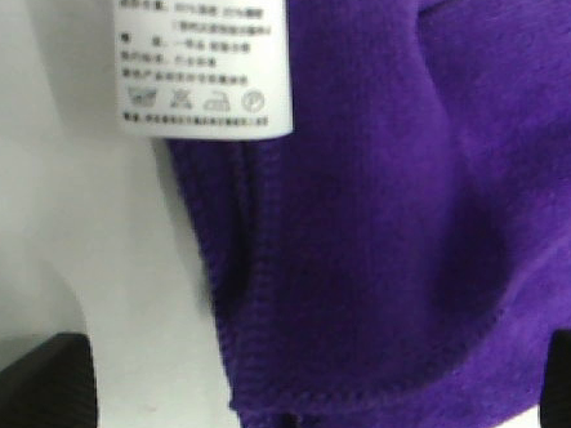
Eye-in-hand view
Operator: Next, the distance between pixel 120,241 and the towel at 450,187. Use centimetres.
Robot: 7.1cm
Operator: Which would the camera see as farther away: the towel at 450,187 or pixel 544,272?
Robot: pixel 544,272
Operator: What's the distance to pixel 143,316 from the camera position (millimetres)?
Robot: 134mm
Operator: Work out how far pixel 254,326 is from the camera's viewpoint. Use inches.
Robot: 5.0in
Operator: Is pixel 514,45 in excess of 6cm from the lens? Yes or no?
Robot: yes
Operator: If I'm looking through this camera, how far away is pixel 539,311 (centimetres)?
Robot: 17.1cm
